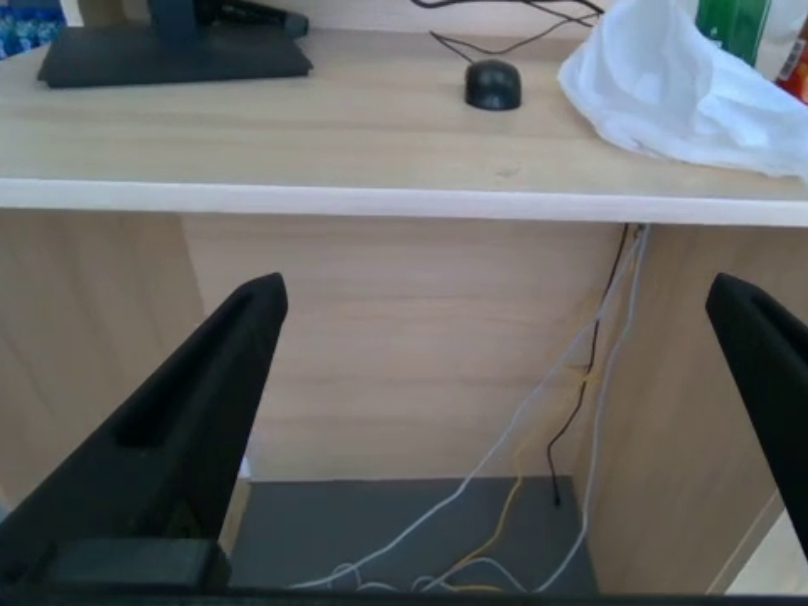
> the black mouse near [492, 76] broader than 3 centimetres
Yes.
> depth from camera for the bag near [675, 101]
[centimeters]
36.8
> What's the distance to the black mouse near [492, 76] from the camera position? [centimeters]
47.5
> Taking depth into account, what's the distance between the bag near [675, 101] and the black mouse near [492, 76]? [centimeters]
17.1
